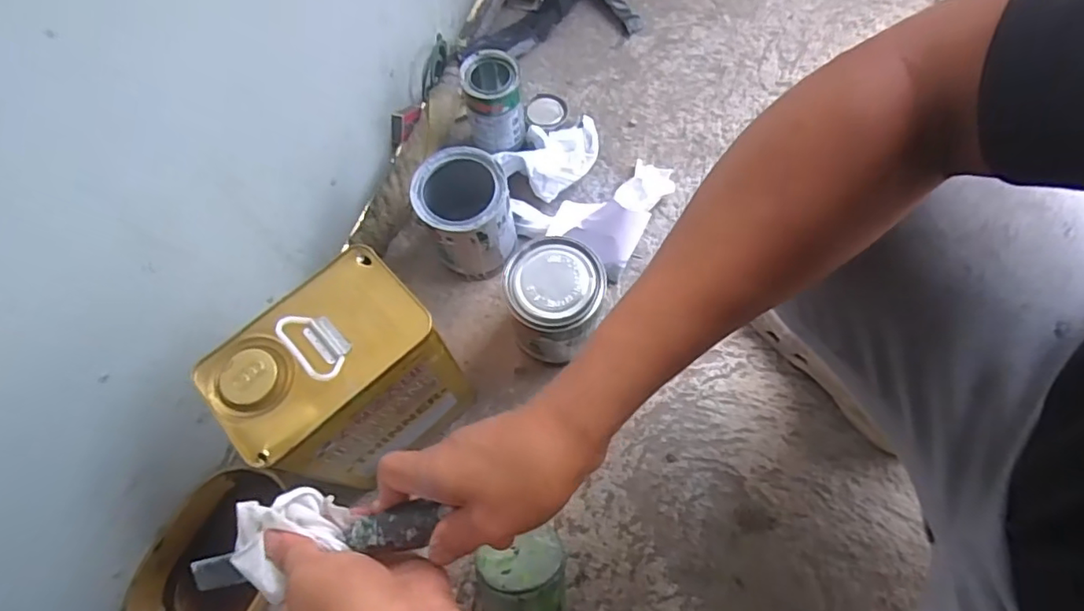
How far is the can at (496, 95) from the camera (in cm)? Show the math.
Opposite edges: (487, 49), (498, 152)
True size ≈ 13.3 cm
Apparent size = √((498 - 487)² + (152 - 49)²) = 104 px
Focal length ≈ 580 px
Depth = focal length × true size / apparent size = 580 × 13.3 / 104 = 74.2 cm
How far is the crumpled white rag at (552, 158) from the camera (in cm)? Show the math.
Opposite edges: (505, 176), (586, 114)
True size ≈ 13.5 cm
Apparent size = √((586 - 505)² + (176 - 114)²) = 102 px
Depth = focal length × true size / apparent size = 580 × 13.5 / 102 = 76.8 cm
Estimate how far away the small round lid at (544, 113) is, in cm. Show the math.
Opposite edges: (525, 111), (568, 111)
True size ≈ 6.0 cm
Apparent size = 568 - 525 = 43 px
Depth = focal length × true size / apparent size = 580 × 6.0 / 43 = 80.9 cm
